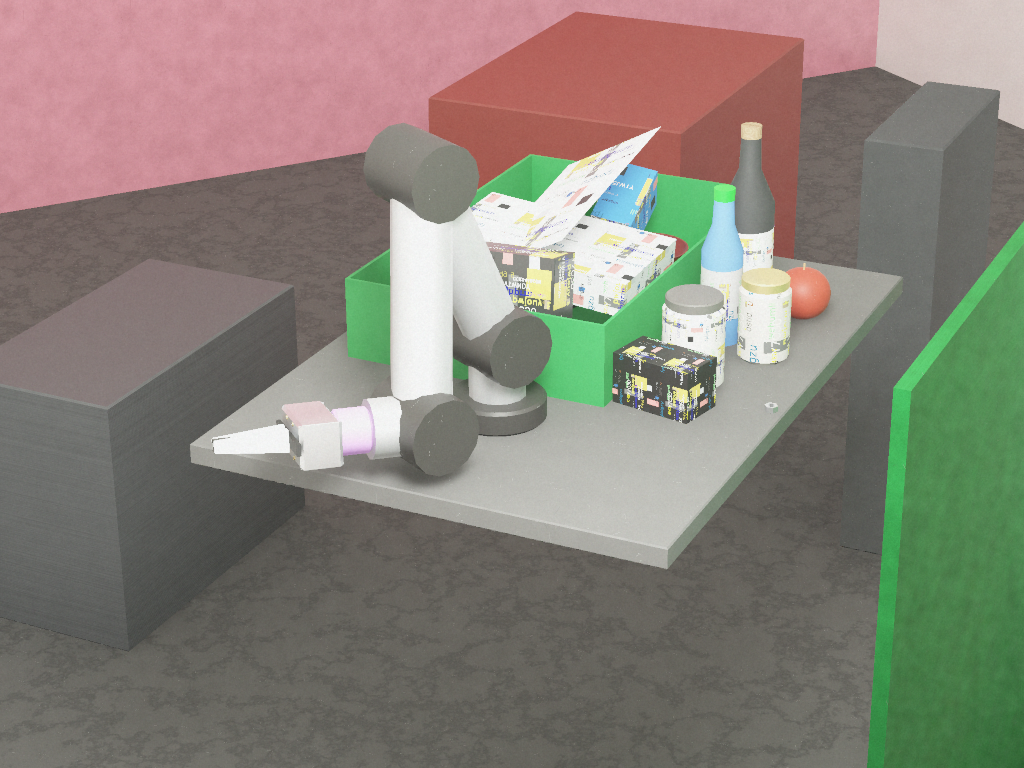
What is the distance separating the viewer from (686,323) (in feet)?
9.972

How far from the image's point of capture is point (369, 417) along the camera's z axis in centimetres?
279.3

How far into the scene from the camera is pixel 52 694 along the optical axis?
408.1 cm

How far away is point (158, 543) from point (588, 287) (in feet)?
4.473

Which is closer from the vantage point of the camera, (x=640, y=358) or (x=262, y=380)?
(x=640, y=358)

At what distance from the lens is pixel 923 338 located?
4.306 m

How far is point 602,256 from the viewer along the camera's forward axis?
3256 millimetres

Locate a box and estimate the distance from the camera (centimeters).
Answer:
(664, 379), 299.4 centimeters

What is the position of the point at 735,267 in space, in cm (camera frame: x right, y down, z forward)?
(31.7, -16.5, 318.7)

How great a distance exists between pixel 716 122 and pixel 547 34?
65.4cm

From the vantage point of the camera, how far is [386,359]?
3.181 meters

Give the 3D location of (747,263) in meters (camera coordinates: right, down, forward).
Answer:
(0.340, -0.174, 3.242)

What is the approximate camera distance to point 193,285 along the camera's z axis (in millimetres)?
4526

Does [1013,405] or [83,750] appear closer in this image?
[1013,405]

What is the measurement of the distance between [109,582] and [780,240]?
75.92 inches

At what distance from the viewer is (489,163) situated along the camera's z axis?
4.802 m

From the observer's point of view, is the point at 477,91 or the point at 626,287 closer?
the point at 626,287

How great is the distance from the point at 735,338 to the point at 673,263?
144 mm
